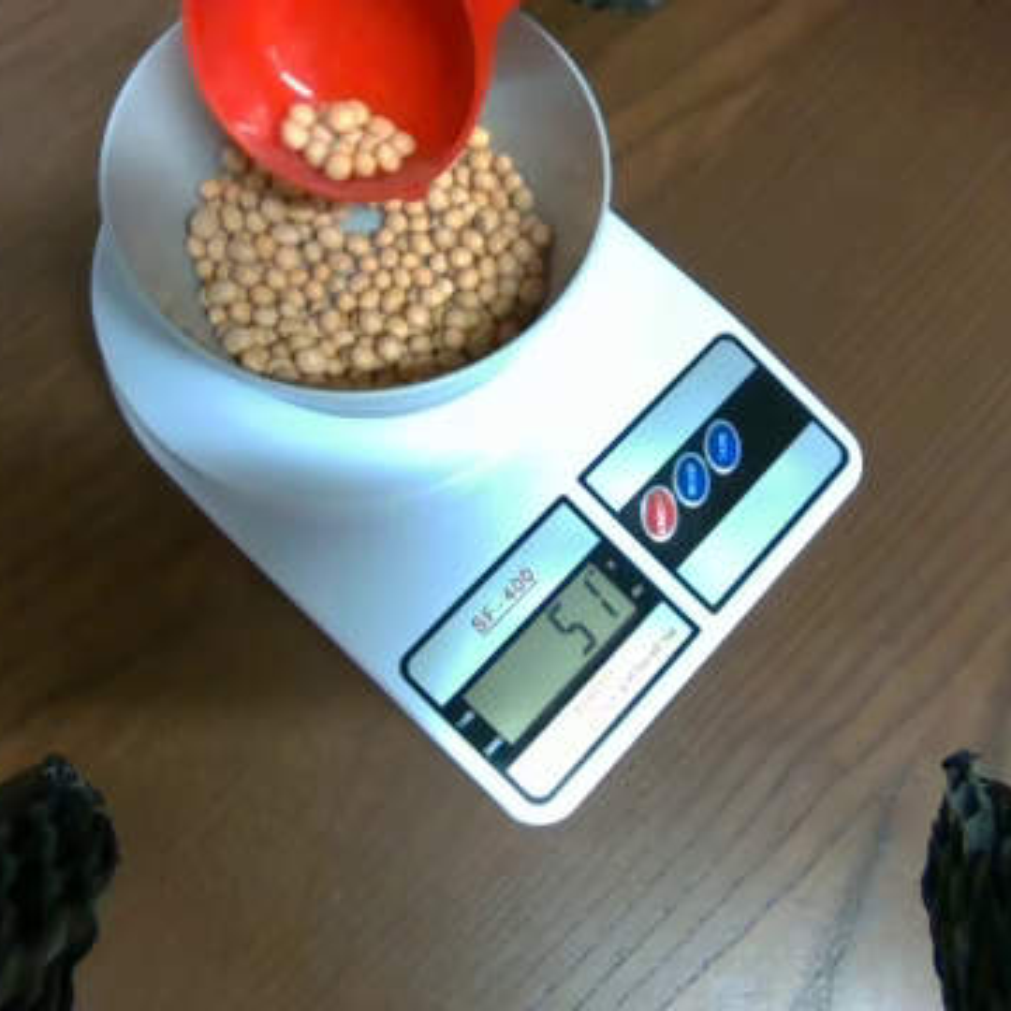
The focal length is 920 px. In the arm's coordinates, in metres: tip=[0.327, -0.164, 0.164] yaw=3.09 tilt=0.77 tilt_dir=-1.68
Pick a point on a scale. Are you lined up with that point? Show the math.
Scale: pixel (529, 537)
Spot straight below the gripper: (486, 808)
Gap right in the image ≈ 0.010 m
Gap up in the image ≈ 0.073 m
Image right, in the arm's axes = (cos(yaw), sin(yaw)) = (cos(3.09), sin(3.09)) = (-0.999, 0.052)
Image up, in the arm's axes = (-sin(yaw), cos(yaw)) = (-0.052, -0.999)
Move = gap right · image right + gap up · image up = 0.010 · (-0.999, 0.052) + 0.073 · (-0.052, -0.999) = (-0.014, -0.072) m
New position = tip + move = (0.327, -0.164) + (-0.014, -0.072) = (0.313, -0.236) m
Distance to move = √((-0.014)² + (-0.072)²) = 0.073 m
Lined up (within 0.02 m)? 0.073 ≥ 0.02, so no
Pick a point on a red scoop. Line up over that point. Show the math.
Red scoop: pixel (397, 54)
Spot straight below the gripper: (486, 808)
Gap right in the image ≈ -0.025 m
Gap up in the image ≈ 0.159 m
Image right, in the arm's axes = (cos(yaw), sin(yaw)) = (cos(3.09), sin(3.09)) = (-0.999, 0.052)
Image up, in the arm's axes = (-sin(yaw), cos(yaw)) = (-0.052, -0.999)
Move = gap right · image right + gap up · image up = -0.025 · (-0.999, 0.052) + 0.159 · (-0.052, -0.999) = (0.017, -0.160) m
New position = tip + move = (0.327, -0.164) + (0.017, -0.160) = (0.344, -0.324) m
Distance to move = √(0.017² + (-0.160)²) = 0.161 m
Lined up before the move (within 0.02 m)? 0.161 ≥ 0.02, so no
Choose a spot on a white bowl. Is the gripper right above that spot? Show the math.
White bowl: pixel (540, 113)
Spot straight below the gripper: (486, 808)
Gap right in the image ≈ 0.009 m
Gap up in the image ≈ 0.175 m
Image right, in the arm's axes = (cos(yaw), sin(yaw)) = (cos(3.09), sin(3.09)) = (-0.999, 0.052)
Image up, in the arm's axes = (-sin(yaw), cos(yaw)) = (-0.052, -0.999)
Move = gap right · image right + gap up · image up = 0.009 · (-0.999, 0.052) + 0.175 · (-0.052, -0.999) = (-0.018, -0.174) m
New position = tip + move = (0.327, -0.164) + (-0.018, -0.174) = (0.309, -0.338) m
Distance to move = √((-0.018)² + (-0.174)²) = 0.175 m
Lined up (within 0.02 m)? 0.175 ≥ 0.02, so no
